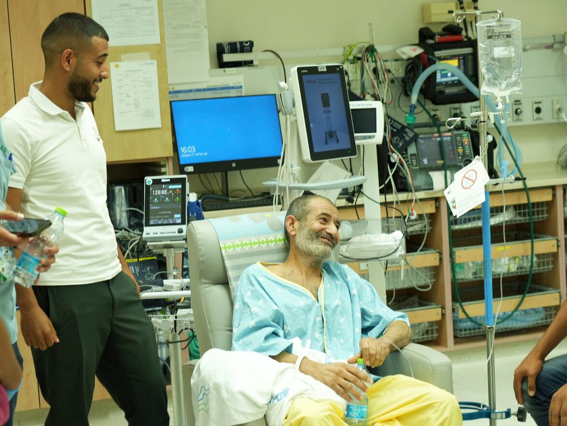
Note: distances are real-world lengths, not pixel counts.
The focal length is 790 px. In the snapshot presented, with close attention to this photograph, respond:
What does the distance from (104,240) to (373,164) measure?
133 cm

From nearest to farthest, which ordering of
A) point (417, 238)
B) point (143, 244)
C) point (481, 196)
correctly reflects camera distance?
point (481, 196)
point (143, 244)
point (417, 238)

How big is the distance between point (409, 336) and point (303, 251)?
1.54ft

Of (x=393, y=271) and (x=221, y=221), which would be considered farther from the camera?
(x=393, y=271)

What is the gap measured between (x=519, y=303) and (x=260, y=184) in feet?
5.34

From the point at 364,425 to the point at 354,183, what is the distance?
1019mm

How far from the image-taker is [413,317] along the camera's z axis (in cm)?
427

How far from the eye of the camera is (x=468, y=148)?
14.6 ft

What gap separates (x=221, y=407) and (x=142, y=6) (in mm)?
2204

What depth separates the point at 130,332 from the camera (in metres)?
2.50

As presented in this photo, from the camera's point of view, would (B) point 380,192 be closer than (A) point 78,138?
No

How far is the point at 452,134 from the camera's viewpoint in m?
4.46

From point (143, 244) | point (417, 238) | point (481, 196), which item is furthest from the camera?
point (417, 238)

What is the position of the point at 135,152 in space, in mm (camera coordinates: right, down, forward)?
(-720, -294, 3854)

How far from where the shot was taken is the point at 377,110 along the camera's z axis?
3.27m

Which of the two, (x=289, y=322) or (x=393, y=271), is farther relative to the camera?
(x=393, y=271)

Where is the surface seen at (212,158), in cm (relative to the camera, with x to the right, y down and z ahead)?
(-38, -29, 427)

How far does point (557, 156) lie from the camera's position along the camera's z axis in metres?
5.21

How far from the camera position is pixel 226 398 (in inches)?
89.5

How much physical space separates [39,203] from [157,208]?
0.80 m

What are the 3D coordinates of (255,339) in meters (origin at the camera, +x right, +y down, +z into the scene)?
(-0.09, 0.40, 2.51)

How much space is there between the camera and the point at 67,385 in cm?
240

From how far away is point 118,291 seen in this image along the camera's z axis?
2.46m
